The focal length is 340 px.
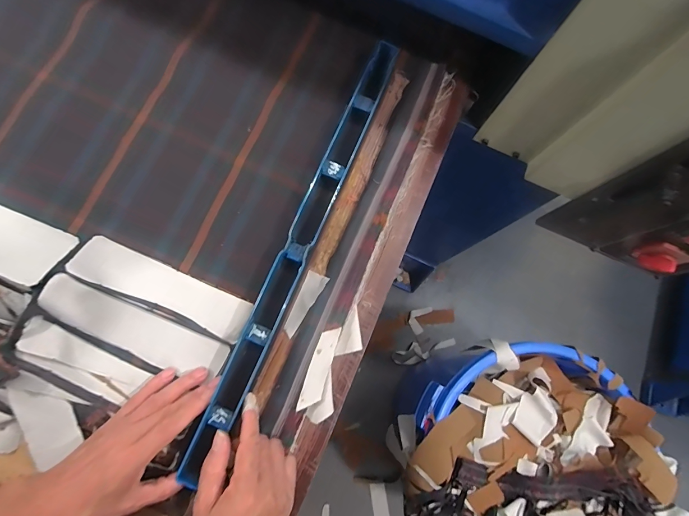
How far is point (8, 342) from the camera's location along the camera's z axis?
1.208 ft

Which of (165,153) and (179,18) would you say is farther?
(179,18)

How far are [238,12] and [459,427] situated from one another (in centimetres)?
89.9

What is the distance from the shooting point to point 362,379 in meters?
1.347

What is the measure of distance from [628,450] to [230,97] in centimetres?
110.7

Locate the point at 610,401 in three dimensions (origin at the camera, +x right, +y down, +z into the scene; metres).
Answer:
(0.635, 0.344, 0.822)

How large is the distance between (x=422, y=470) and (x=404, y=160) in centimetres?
65.2

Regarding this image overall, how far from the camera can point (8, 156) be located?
42.0cm

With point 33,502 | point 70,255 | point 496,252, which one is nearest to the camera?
point 33,502

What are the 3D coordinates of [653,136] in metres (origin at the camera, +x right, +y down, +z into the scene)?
(0.355, -0.140, 0.396)

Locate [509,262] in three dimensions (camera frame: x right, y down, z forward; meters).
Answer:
(0.670, 0.017, 1.395)

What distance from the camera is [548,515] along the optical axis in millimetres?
698

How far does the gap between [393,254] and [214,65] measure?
35.1 centimetres

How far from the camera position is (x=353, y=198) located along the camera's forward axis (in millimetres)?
450

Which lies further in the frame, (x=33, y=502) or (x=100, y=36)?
(x=100, y=36)

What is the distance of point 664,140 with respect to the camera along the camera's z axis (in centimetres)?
39.2

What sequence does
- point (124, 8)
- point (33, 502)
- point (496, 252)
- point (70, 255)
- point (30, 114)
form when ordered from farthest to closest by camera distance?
point (496, 252) → point (124, 8) → point (30, 114) → point (70, 255) → point (33, 502)

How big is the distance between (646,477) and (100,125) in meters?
1.224

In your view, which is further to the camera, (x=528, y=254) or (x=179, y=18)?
(x=528, y=254)

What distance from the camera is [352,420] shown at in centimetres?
130.0

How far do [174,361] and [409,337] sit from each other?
113.9 centimetres

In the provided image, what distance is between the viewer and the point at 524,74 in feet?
1.391

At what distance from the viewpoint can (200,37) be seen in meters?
0.475
